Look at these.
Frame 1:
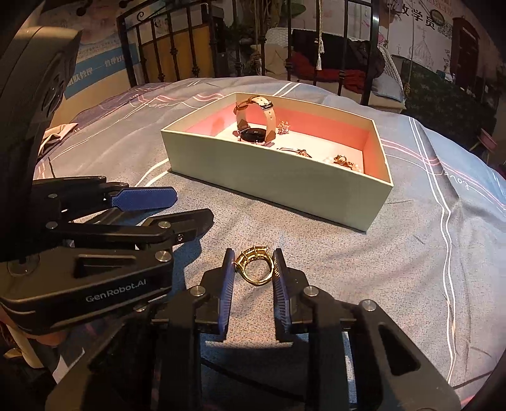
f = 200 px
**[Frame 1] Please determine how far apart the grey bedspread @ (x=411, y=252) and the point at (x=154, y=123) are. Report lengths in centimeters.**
39.4 centimetres

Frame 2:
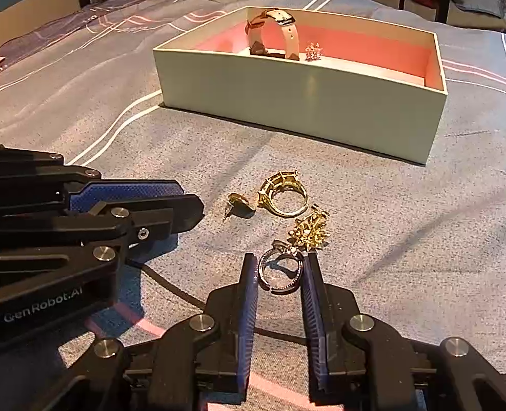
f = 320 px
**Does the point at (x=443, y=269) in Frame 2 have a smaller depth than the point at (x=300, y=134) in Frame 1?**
Yes

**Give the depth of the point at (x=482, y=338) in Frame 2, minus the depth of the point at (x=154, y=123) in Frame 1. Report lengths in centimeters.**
-20.7 centimetres

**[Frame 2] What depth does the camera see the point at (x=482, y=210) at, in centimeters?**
13.0 centimetres

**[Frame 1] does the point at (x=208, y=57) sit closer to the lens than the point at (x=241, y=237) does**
No

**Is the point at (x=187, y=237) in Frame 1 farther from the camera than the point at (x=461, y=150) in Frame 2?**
No

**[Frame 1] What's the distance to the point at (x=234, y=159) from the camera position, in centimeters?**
14.5 centimetres

